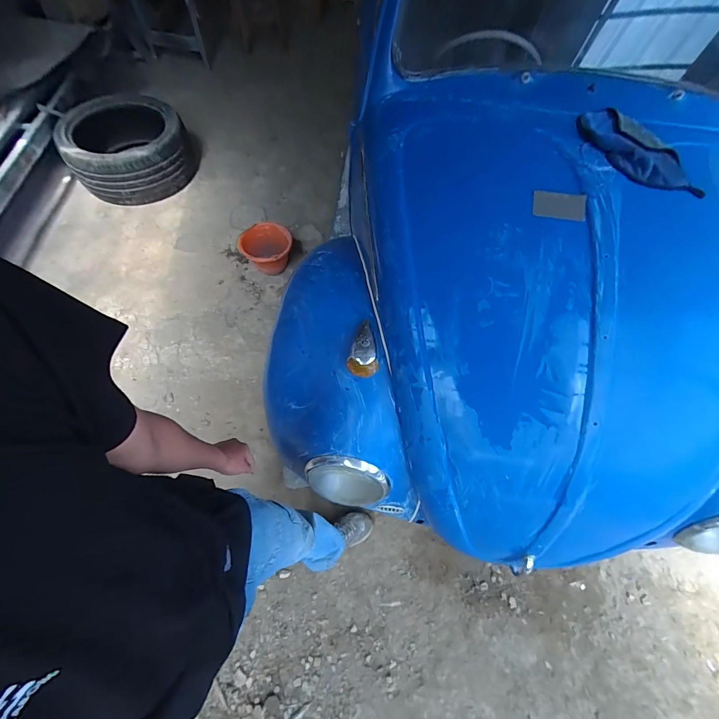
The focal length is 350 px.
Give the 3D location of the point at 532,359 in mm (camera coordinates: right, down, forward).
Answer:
(358, -1, 716)

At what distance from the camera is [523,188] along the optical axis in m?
0.790

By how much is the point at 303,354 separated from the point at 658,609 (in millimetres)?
1543

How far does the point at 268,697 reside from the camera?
43.27 inches

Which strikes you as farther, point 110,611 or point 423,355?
point 423,355

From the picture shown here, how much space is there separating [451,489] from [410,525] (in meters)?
0.607

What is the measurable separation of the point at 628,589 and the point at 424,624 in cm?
75.3

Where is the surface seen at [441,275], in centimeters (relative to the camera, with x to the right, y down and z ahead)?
(18.8, -19.2, 79.1)

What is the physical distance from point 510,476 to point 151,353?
150.5 centimetres

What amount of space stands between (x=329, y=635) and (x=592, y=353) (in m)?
1.211

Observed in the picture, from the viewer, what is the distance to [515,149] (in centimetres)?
81.7

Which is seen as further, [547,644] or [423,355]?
[547,644]

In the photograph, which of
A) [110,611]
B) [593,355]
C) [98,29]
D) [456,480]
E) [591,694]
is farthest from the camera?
[98,29]

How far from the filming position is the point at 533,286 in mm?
741

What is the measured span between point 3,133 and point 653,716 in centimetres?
355.7

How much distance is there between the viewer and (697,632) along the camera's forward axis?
1.201 m

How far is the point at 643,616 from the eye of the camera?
4.009 feet

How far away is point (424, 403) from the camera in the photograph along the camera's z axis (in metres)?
0.782

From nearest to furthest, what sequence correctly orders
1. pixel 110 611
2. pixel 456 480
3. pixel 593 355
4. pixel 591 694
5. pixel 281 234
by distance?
1. pixel 110 611
2. pixel 593 355
3. pixel 456 480
4. pixel 591 694
5. pixel 281 234

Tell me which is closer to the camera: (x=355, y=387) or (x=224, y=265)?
(x=355, y=387)

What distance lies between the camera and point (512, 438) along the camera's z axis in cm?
74.5

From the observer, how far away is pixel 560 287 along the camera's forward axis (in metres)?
0.736

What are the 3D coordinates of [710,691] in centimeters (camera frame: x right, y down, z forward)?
(115.5, 109.2, 113.8)
